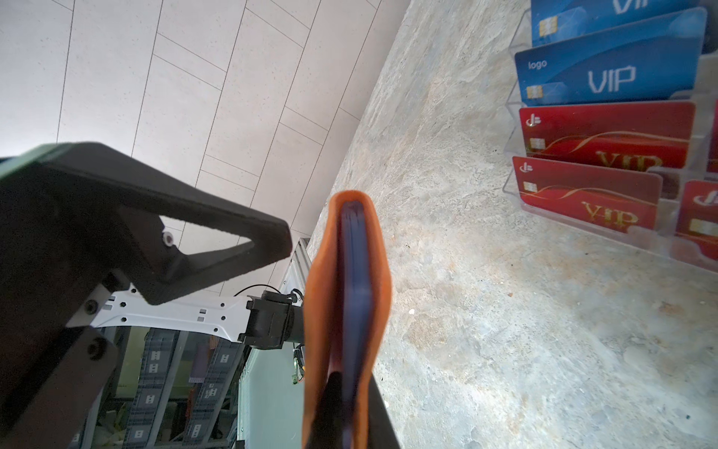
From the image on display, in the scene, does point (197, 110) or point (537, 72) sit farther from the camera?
point (197, 110)

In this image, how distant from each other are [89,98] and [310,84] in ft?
1.457

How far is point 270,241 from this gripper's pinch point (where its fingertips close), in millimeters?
58

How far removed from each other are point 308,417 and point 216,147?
2.167 ft

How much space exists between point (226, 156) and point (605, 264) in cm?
67.9

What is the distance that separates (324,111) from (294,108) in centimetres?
7.5

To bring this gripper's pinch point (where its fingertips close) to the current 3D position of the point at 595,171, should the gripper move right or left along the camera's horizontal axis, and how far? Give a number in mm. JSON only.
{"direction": "right", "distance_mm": 156}

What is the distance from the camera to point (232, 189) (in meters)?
0.646

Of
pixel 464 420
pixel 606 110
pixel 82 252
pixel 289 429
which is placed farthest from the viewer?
pixel 289 429

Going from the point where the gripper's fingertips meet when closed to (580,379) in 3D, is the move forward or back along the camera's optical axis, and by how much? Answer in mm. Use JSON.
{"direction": "forward", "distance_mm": 78}

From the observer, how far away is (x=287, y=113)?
617 millimetres

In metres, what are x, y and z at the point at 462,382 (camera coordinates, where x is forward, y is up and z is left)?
(0.239, -0.125, -0.111)

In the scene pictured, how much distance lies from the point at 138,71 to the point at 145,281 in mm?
623

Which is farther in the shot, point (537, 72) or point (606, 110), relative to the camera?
point (537, 72)

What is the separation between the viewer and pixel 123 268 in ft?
0.327

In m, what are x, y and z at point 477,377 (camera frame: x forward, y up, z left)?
(0.228, -0.115, -0.120)

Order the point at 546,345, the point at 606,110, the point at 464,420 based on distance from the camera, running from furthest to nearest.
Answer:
the point at 464,420 > the point at 546,345 > the point at 606,110

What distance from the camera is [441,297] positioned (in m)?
0.284

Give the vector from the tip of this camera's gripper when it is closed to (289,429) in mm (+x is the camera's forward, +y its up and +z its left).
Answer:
(395, -289, 109)

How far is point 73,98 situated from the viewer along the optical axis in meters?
0.492

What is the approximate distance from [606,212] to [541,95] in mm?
86

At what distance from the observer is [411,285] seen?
12.89 inches

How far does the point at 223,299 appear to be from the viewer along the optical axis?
386mm

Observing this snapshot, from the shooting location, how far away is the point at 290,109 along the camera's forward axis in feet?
2.018

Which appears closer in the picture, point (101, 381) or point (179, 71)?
point (101, 381)

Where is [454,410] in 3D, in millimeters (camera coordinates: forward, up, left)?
(239, -149, -103)

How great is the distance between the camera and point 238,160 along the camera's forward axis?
2.049 ft
